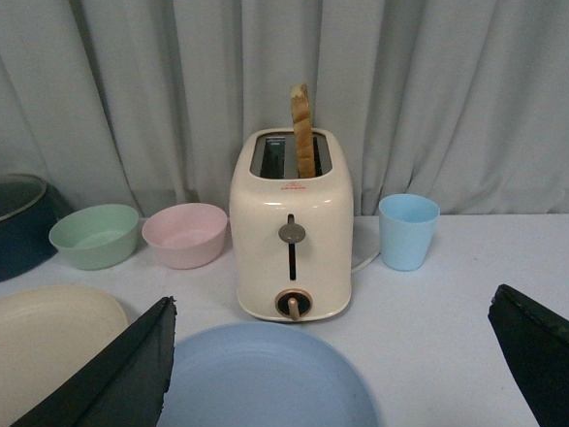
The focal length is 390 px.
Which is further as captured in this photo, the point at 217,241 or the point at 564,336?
the point at 217,241

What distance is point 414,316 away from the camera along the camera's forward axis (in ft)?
1.430

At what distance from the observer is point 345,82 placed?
480 mm

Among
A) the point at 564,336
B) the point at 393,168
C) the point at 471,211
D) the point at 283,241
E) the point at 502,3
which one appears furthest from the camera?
the point at 471,211

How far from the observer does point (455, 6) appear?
438mm

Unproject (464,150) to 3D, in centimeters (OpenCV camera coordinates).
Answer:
(25.7, -8.9, 54.6)

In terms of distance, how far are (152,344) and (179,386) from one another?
30.8 cm

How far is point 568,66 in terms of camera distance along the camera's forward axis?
47.6 centimetres

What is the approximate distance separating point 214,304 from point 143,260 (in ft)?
0.468

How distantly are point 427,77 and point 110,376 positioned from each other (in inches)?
19.80

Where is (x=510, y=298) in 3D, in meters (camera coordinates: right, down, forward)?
(0.052, 0.020, 0.088)

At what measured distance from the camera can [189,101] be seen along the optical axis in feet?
1.633

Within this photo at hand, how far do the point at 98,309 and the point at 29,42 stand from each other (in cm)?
32.9

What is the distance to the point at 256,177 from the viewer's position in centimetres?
39.0

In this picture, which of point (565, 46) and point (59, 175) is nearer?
point (565, 46)

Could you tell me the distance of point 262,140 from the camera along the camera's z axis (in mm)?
493

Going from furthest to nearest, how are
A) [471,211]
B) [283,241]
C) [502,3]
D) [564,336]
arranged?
[471,211] → [502,3] → [283,241] → [564,336]

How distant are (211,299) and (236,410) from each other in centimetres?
15.4

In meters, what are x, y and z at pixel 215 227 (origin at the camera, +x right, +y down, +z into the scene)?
(-0.101, 0.021, 0.571)

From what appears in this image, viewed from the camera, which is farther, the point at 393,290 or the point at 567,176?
the point at 567,176

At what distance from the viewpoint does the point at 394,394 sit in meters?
0.355

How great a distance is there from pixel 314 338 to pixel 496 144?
1.277ft

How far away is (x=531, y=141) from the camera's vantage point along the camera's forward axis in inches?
21.04
